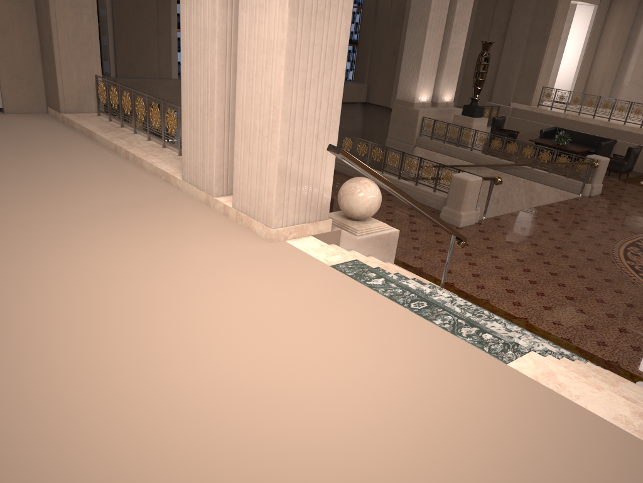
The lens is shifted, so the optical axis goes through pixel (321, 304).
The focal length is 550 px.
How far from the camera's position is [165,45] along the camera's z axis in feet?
55.1

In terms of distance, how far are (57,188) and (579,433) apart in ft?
18.0

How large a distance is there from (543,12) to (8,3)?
48.6 ft

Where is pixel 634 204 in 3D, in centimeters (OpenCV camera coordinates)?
(682, -218, 1205)

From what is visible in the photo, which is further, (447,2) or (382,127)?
(382,127)

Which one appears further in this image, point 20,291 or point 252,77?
point 252,77

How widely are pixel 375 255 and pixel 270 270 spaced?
1.96 m

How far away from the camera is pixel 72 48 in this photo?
337 inches

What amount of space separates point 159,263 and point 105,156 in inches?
139

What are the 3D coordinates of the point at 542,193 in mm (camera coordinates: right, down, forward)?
(5156, -2606, 12924)

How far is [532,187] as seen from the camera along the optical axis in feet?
42.9

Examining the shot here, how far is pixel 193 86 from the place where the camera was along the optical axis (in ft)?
18.5

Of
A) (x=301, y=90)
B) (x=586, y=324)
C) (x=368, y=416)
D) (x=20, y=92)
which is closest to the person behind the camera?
(x=368, y=416)

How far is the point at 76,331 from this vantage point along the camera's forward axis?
3496 mm

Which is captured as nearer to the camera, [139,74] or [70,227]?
[70,227]

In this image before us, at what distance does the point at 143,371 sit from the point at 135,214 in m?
2.74

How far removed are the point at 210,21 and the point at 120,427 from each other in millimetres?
4038

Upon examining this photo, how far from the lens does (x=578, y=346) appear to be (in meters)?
6.06

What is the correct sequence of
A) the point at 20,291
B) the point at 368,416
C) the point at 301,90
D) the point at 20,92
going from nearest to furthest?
the point at 368,416, the point at 20,291, the point at 301,90, the point at 20,92

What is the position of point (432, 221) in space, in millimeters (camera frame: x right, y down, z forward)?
(1173, -877, 5823)

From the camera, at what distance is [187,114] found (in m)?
5.85

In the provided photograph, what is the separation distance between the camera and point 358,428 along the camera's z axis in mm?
2950

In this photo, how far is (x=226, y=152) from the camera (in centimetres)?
571
